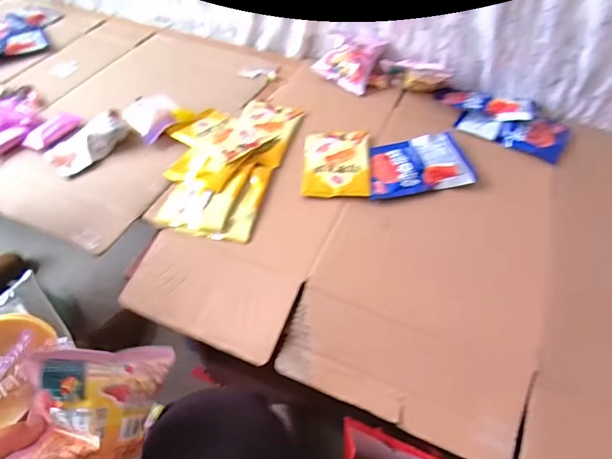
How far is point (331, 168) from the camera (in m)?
0.664
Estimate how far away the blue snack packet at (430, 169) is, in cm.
65.6
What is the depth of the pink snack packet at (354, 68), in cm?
80.9
